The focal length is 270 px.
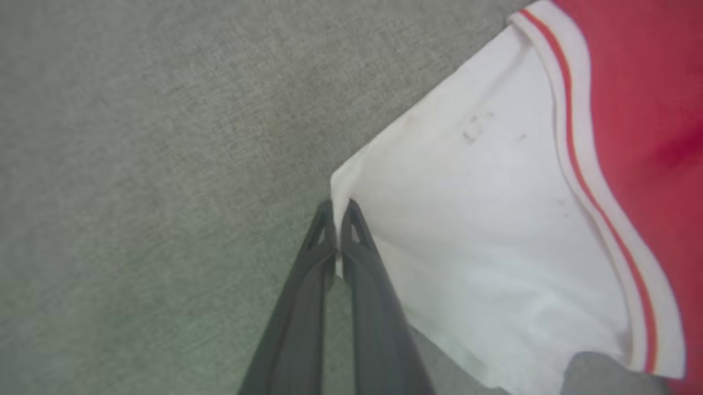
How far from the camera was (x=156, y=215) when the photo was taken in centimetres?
10.7

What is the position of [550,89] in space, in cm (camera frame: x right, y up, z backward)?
(8.5, 4.2, -11.1)

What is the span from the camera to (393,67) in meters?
0.111

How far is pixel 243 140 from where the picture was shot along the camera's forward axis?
108 millimetres

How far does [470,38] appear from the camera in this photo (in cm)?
11.2

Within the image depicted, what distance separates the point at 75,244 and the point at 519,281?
0.181 meters

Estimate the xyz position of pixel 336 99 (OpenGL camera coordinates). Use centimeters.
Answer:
(-0.6, 3.7, -11.0)

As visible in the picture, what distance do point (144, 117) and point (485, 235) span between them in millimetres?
146

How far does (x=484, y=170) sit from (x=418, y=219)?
34mm

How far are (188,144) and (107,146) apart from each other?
3.4 cm

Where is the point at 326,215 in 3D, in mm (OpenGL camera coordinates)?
(-8, -9, -95)

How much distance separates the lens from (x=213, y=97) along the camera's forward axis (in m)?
0.109

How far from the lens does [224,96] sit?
0.109m

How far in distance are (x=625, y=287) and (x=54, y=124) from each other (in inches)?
9.76

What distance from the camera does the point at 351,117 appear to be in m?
0.110

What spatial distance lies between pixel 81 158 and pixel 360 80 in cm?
12.0

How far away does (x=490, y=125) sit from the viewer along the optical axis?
10.9 centimetres

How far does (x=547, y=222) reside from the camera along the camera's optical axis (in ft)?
0.354
